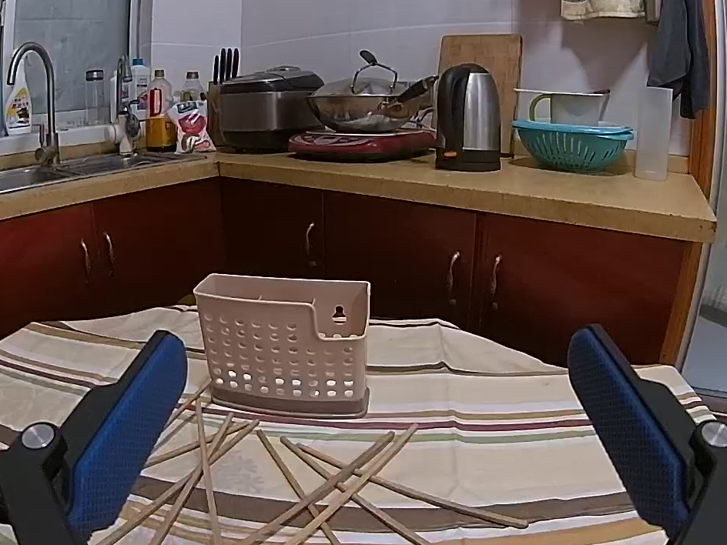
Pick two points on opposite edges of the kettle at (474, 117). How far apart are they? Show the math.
Actual size ≈ 14.4 cm
Opposite edges: (435, 117), (500, 117)
Apparent size = 500 - 435 = 65 px
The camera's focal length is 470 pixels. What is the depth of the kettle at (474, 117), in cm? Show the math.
Depth = focal length · actual size / apparent size = 470 · 14.4 / 65 = 104.1 cm
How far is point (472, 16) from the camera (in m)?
1.334
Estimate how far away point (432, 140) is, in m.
1.296
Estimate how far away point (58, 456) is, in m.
0.062
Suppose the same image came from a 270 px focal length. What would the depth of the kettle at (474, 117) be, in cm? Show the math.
Depth = focal length · actual size / apparent size = 270 · 14.4 / 65 = 59.8 cm
